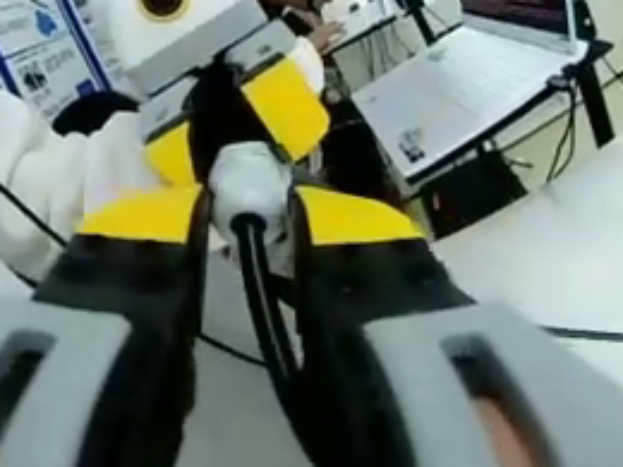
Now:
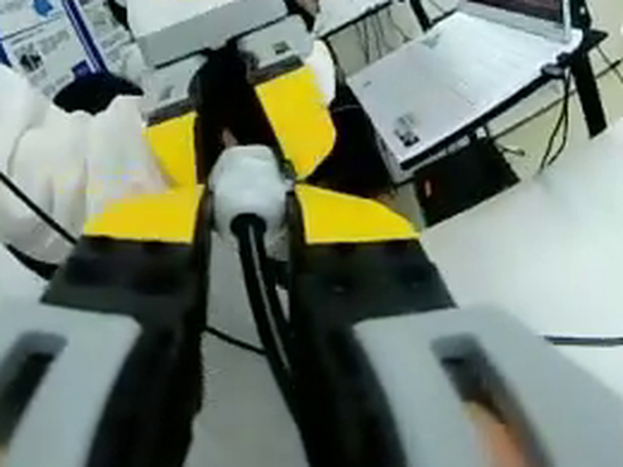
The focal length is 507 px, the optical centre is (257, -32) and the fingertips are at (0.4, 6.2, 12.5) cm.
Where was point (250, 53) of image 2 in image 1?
[238, 62]
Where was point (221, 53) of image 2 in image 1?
[213, 67]
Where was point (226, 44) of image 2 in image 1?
[215, 57]
